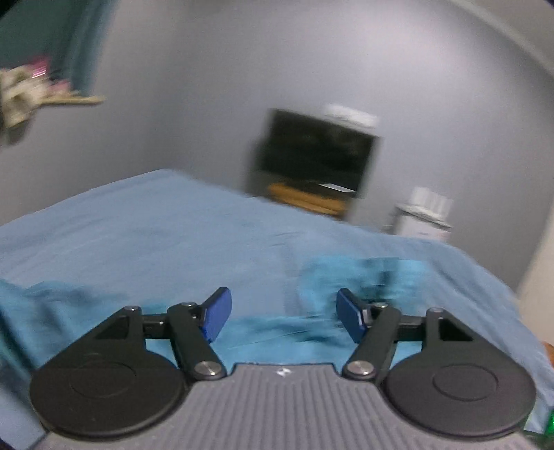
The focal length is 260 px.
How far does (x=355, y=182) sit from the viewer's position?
5.689 feet

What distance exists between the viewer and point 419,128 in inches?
64.67

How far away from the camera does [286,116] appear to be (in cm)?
165.1

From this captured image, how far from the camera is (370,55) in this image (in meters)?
1.547

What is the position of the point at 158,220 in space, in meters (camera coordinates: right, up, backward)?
(-0.354, 0.032, -0.687)

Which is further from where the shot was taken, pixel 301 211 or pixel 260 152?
pixel 260 152

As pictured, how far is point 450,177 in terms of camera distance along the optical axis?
1.683 m

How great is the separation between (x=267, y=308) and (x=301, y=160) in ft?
4.653

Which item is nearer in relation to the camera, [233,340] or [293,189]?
[233,340]

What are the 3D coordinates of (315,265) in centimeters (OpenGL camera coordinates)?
(8.5, -8.2, -61.0)

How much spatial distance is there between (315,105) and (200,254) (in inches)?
61.94

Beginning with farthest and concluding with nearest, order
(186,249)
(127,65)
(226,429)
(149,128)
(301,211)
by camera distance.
(149,128)
(127,65)
(301,211)
(186,249)
(226,429)

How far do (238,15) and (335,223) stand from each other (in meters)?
1.957

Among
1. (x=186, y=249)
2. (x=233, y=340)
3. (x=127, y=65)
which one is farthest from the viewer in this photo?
(x=127, y=65)

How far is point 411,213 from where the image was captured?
1.740 m

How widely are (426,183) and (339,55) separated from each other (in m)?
1.191

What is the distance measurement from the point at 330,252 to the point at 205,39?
2.077 meters

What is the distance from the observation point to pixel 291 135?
66.57 inches

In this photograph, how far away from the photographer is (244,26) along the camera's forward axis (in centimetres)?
161.0

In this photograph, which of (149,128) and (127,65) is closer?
(127,65)

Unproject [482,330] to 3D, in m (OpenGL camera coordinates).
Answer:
(0.582, -0.285, -0.527)

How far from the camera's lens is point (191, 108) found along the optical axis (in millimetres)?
1879

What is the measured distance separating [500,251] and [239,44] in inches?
116.07
